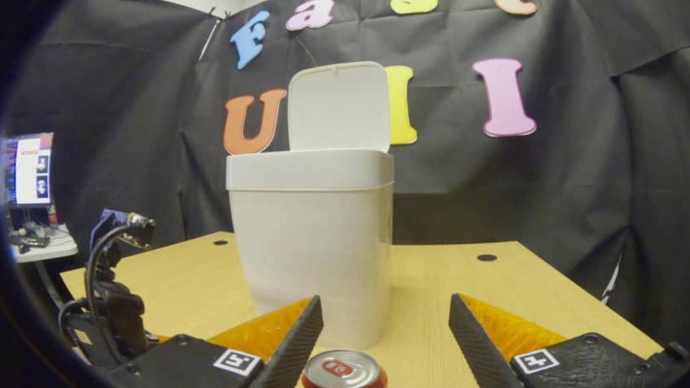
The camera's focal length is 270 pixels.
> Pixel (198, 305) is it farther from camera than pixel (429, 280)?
no
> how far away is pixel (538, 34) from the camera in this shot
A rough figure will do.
526mm
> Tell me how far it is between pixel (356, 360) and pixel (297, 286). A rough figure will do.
142mm
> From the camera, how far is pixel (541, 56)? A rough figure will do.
541mm
